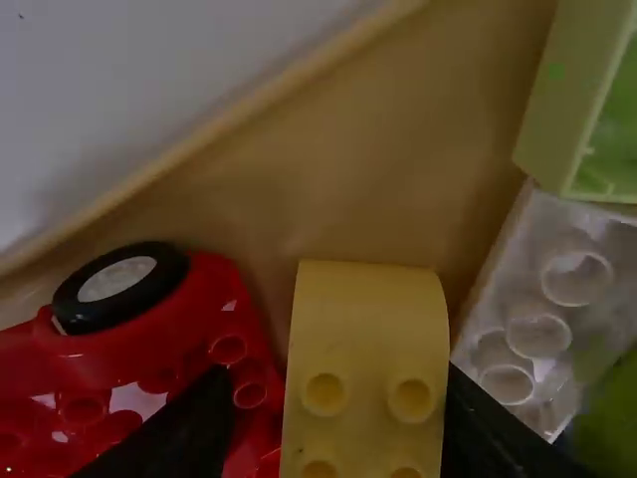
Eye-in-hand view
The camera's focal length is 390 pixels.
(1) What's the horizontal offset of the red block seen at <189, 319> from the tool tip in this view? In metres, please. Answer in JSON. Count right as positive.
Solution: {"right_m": -0.028}
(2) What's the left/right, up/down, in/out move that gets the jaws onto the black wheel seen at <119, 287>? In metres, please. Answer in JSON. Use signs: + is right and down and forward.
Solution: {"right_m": -0.041, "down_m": -0.031, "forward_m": -0.005}
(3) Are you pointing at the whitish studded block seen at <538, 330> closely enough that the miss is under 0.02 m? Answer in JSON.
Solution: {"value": false}
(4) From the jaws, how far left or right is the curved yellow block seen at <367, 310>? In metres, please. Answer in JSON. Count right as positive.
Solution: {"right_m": 0.008}
